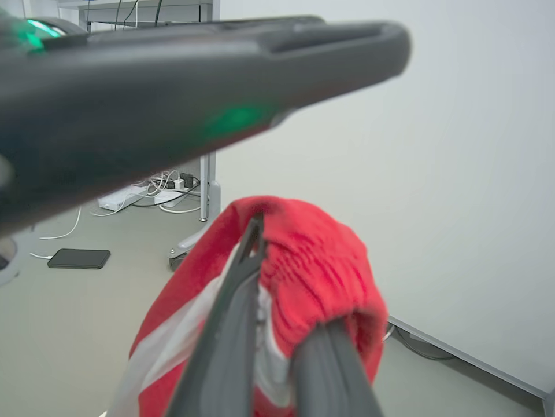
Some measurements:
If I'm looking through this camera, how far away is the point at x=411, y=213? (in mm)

602 millimeters

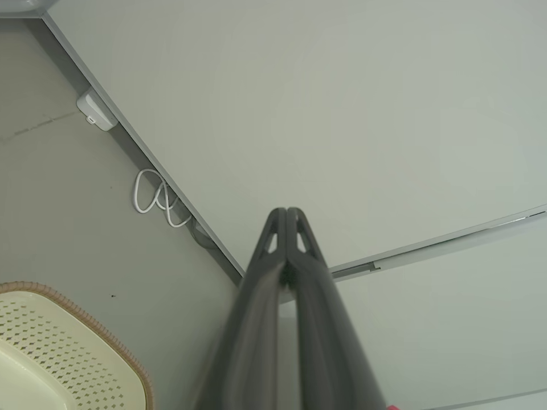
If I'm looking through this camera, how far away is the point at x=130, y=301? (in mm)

645 millimeters

